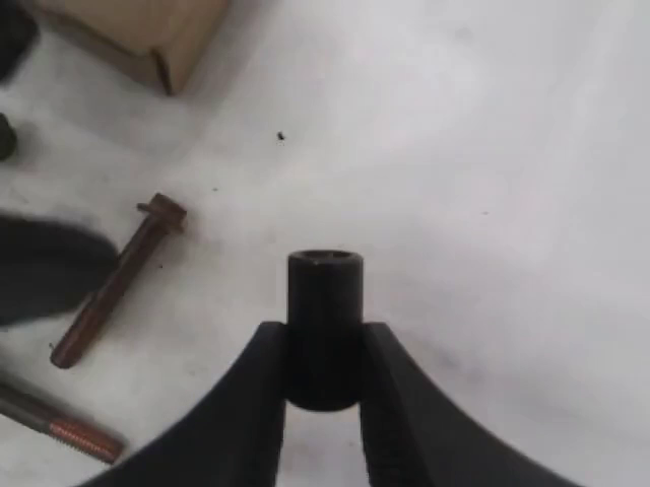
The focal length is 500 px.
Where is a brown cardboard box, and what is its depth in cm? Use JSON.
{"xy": [154, 40], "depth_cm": 17.5}
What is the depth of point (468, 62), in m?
0.237
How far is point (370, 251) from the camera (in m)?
0.222
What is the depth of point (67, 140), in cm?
20.7
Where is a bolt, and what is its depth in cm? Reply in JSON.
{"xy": [166, 217], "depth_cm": 20.0}
